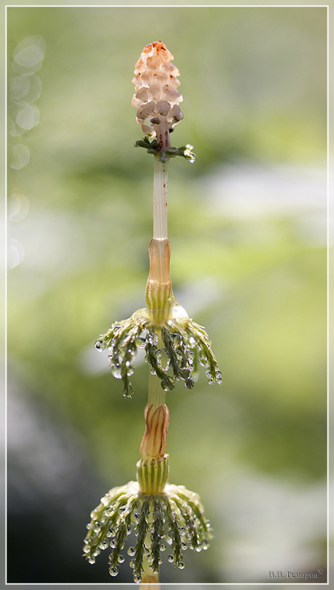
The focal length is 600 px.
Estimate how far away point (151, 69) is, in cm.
11.7
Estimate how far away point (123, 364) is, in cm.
11.4
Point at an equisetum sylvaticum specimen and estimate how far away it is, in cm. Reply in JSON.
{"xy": [164, 361], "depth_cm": 12.3}
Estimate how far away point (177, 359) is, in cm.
11.6
